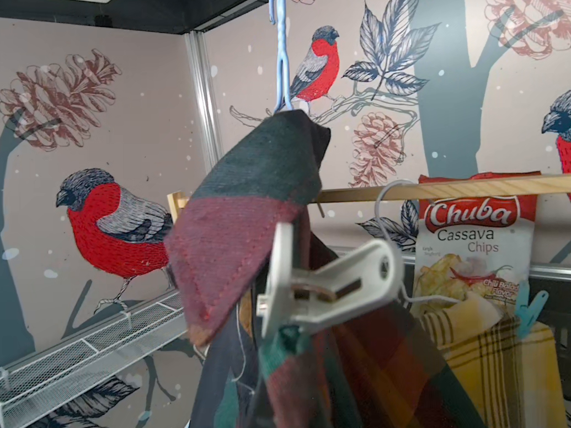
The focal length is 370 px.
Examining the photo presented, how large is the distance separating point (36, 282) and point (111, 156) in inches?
10.34

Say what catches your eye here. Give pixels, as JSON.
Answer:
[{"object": "light blue clothespin", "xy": [527, 310]}, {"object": "white clothespin", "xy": [325, 285]}, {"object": "mustard plaid shirt", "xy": [492, 359]}]

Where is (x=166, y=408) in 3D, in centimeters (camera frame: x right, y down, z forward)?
(-27.7, 41.5, 91.6)

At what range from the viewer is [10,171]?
2.161 feet

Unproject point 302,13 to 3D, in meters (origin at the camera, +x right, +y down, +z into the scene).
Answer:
(0.035, -0.390, 0.731)

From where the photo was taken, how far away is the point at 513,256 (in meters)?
0.523

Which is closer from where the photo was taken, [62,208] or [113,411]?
[62,208]

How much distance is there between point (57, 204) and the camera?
71.8 centimetres

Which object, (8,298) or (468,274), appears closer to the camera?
(468,274)

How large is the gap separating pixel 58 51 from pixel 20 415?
0.596 m

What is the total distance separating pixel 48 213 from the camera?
0.708 meters

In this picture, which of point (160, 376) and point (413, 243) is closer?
point (413, 243)

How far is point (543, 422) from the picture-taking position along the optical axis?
1.314 ft

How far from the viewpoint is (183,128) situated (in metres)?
0.912

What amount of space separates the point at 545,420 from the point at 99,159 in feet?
2.656

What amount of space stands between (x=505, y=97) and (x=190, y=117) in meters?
0.688

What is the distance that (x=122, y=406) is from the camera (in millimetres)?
834

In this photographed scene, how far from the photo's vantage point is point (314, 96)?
0.772 meters
